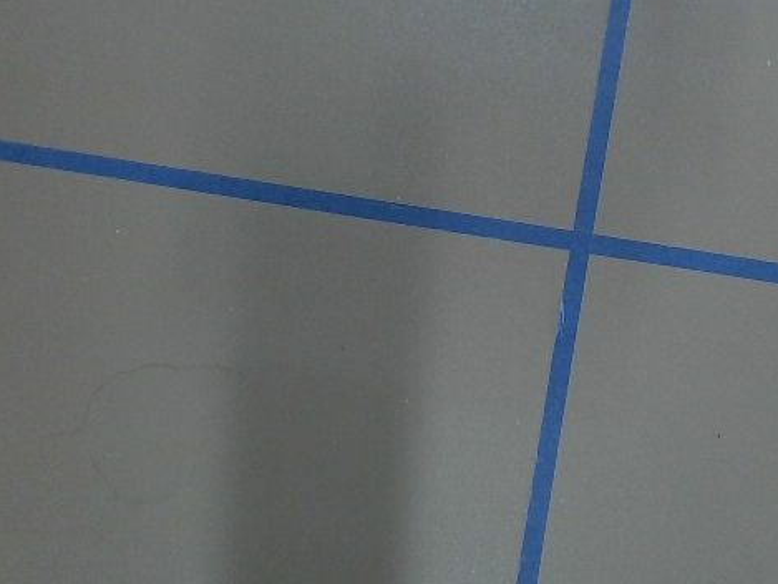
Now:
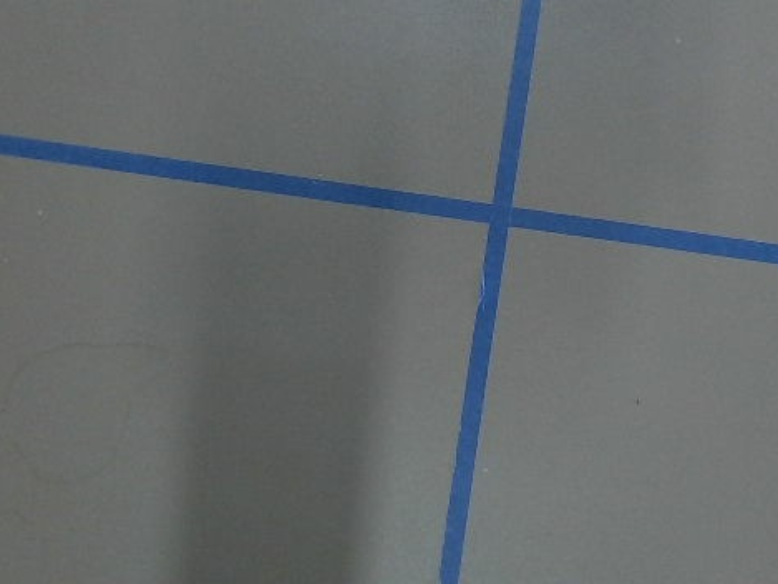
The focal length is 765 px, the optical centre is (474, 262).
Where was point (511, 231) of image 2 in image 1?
[592, 258]
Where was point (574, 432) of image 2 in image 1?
[652, 463]
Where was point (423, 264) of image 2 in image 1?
[502, 291]
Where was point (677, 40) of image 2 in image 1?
[767, 63]
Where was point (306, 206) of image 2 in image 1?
[383, 230]
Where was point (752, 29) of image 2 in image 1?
out of view
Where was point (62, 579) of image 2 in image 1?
out of view
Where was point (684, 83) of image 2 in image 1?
[773, 108]
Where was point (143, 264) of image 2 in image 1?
[220, 287]
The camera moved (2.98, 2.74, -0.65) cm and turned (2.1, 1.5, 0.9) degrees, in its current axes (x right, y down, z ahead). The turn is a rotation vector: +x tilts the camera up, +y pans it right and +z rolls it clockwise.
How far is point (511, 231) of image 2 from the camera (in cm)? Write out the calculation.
In image 1: (592, 258)
Lens distortion: small
Without the rotation = (592, 258) rotated by (-2.1, -1.5, -0.9) degrees = (572, 284)
Disparity in x = 572 - 511 = 61 px
Pixels from centre = 572 - 474 = 98 px
Depth = (focal length * move right - pixels from centre * move ahead) / disparity = (765 * 2.98 - 98 * (-0.65)) / 61 = (2279.7 - (-63.7)) / 61 = 2343.4 / 61 = 38.4 cm
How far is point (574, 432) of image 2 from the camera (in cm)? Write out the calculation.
In image 1: (652, 463)
Lens distortion: small
Without the rotation = (652, 463) rotated by (-2.1, -1.5, -0.9) degrees = (636, 489)
Disparity in x = 636 - 574 = 62 px
Pixels from centre = 636 - 474 = 162 px
Depth = (focal length * move right - pixels from centre * move ahead) / disparity = (765 * 2.98 - 162 * (-0.65)) / 62 = (2279.7 - (-105.3)) / 62 = 2385 / 62 = 38.5 cm
